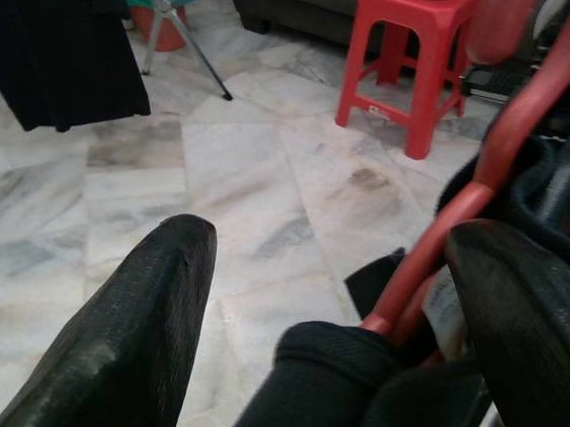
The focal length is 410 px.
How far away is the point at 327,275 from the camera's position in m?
0.99

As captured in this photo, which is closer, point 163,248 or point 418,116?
point 163,248

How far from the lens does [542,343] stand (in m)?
0.06

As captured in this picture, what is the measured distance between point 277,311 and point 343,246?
239 mm

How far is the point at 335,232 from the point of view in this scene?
1.07m

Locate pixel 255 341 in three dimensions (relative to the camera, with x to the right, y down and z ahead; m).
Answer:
(-0.064, 0.284, 0.911)

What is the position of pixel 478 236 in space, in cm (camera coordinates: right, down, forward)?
(4.1, 0.5, 8.4)

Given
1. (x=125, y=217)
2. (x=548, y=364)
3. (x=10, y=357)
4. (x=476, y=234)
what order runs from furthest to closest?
(x=125, y=217)
(x=10, y=357)
(x=476, y=234)
(x=548, y=364)

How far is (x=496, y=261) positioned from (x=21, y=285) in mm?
1184

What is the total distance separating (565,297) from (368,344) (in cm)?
7.4

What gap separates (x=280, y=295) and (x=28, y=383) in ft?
3.05

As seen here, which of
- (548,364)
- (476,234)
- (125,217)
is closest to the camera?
(548,364)

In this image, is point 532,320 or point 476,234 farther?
point 476,234

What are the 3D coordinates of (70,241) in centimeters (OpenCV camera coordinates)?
(-56.6, 7.3, 109.9)

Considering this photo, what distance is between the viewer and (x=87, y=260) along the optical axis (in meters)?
1.06

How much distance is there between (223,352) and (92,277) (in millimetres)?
391

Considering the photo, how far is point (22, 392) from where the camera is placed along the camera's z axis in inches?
2.19

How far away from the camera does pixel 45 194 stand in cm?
121.0

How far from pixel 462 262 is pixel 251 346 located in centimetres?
87.0

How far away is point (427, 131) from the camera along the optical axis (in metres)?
1.20

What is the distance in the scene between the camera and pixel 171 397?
7.2 centimetres

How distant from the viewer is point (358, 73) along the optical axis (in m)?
1.24

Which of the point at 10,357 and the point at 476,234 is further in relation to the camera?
the point at 10,357
